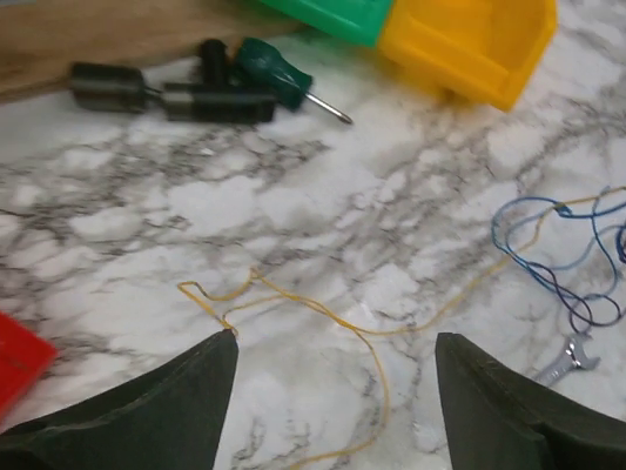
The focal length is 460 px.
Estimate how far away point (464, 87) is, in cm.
36.1
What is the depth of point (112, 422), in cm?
7.6
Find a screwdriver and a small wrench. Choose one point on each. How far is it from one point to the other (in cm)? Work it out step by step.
Screwdriver: at (257, 58), depth ≈ 32.1 cm
Small wrench: at (573, 358), depth ≈ 35.2 cm
Offset in the image plane ≈ 32.0 cm
Depth offset = 35.2 − 32.1 = 3.1 cm
Distance = √(offset in the image plane² + depth offset²) = √(32.0² + 3.1²) = 32.1 cm
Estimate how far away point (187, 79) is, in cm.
33.1
